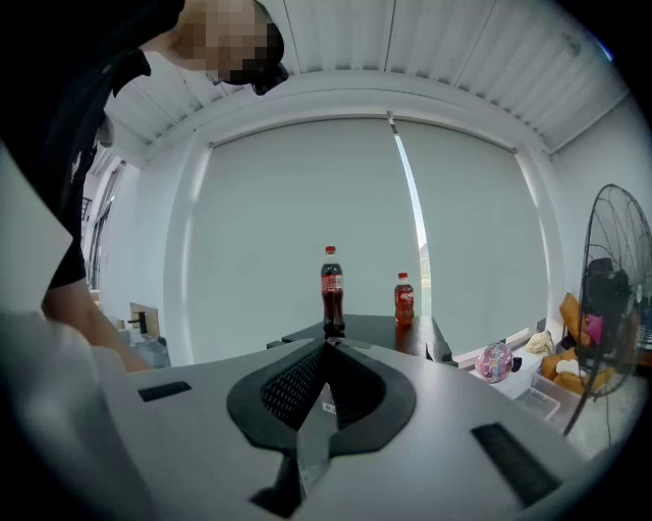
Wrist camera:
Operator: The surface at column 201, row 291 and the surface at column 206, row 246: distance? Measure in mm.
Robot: Approximately 333 mm
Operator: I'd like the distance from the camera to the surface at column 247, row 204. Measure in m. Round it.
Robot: Approximately 0.96 m
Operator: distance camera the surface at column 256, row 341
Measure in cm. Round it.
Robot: Approximately 87 cm
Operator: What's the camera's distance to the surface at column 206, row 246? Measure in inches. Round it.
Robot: Approximately 38 in
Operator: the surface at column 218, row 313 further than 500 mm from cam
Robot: Yes
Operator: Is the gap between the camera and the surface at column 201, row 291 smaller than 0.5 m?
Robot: No
